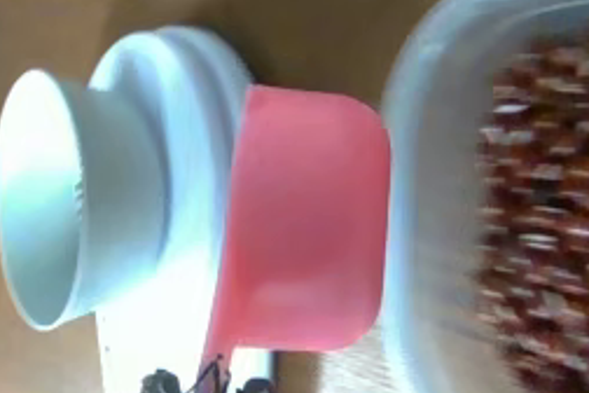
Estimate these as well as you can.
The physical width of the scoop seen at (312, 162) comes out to 2.5 cm.
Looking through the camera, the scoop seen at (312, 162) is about 11.8 cm away.
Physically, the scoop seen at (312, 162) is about 4.1 cm in length.
